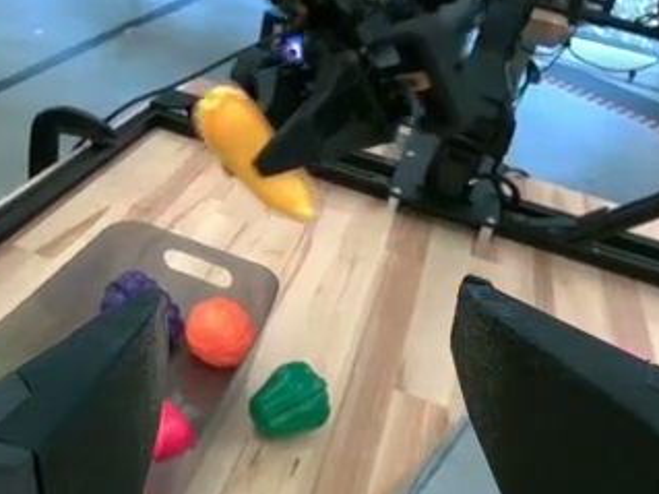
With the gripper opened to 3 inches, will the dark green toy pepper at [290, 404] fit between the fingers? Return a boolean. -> True
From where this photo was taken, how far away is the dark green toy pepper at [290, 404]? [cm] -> Approximately 44.7 centimeters.
